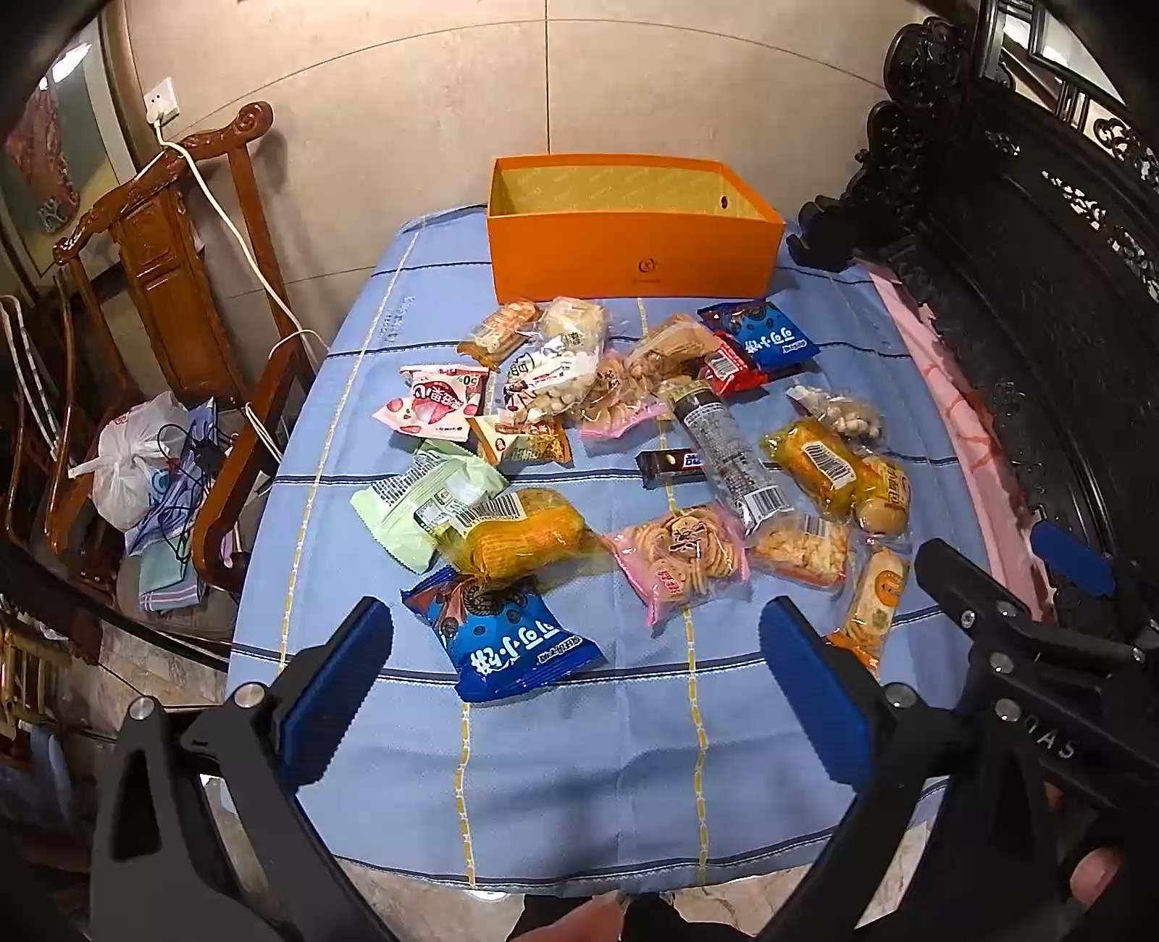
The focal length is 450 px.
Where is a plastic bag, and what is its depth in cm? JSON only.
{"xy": [681, 557], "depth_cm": 30.3}
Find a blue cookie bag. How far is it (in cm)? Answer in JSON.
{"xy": [505, 645], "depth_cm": 25.7}
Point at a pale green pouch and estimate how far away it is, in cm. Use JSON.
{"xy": [404, 511], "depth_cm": 31.7}
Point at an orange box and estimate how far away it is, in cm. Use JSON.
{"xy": [573, 224], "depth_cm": 40.0}
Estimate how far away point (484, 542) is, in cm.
28.4
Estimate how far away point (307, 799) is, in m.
0.22
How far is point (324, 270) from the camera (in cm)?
66.8
